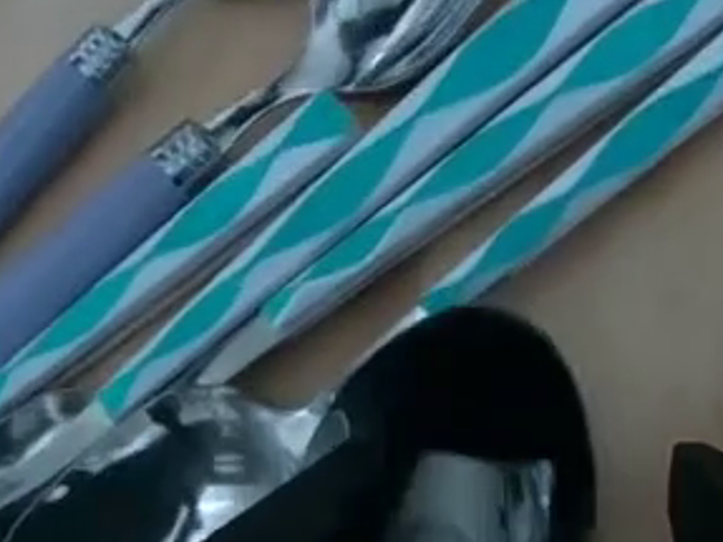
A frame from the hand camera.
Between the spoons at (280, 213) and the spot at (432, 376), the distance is 0.04 metres.
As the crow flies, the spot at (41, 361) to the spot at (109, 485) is 0.03 metres.
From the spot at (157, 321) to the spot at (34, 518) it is 0.04 metres.
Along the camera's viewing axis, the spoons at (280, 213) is 0.14 metres out.
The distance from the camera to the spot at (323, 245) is 0.13 metres.
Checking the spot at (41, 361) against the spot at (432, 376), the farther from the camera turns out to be the spot at (41, 361).
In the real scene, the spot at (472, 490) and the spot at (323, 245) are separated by 0.05 metres, point to point.
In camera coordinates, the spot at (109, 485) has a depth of 0.13 metres.
